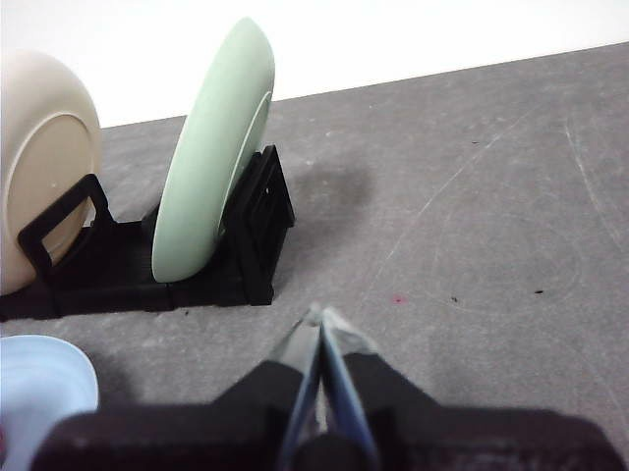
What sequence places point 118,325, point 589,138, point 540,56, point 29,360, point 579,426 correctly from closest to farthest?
point 579,426 → point 29,360 → point 118,325 → point 589,138 → point 540,56

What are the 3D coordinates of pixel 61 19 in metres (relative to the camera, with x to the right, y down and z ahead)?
(-0.426, -0.353, 0.725)

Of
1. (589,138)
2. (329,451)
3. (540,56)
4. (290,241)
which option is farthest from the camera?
(540,56)

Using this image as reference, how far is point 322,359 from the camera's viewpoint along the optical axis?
0.115 metres

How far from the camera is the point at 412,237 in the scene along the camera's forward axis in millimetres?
362

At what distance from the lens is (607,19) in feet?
2.145

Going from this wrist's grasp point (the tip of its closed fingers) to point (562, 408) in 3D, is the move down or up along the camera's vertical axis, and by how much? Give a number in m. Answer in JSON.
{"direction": "down", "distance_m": 0.061}

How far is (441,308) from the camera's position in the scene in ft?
0.955

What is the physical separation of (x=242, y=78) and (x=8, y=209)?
0.635 ft

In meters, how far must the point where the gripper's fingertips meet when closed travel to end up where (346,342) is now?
0.030

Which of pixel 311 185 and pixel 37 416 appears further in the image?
pixel 311 185

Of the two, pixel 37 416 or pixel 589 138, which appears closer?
pixel 37 416

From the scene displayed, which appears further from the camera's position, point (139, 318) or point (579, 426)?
point (139, 318)

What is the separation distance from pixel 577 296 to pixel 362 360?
23.6 cm

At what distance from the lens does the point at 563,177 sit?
1.287 feet

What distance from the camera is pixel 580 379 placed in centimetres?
23.2

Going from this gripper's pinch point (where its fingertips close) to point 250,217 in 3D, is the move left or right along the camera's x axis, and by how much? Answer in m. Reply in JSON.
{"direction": "left", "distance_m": 0.049}

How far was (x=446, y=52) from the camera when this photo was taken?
702 millimetres

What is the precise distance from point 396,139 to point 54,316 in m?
0.394

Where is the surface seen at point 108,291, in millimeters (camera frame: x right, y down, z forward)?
(-166, 45, 346)

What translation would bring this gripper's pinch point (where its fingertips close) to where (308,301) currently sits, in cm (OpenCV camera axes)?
(-1.0, 2.4, 18.9)

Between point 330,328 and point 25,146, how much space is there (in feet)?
0.959

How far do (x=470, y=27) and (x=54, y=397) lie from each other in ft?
2.299

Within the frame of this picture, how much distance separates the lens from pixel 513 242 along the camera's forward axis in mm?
332

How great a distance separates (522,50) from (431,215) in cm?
46.1

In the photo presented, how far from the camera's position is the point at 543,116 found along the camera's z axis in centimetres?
50.4

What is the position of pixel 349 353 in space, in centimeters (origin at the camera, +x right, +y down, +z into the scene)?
(0.6, 2.7, 9.9)
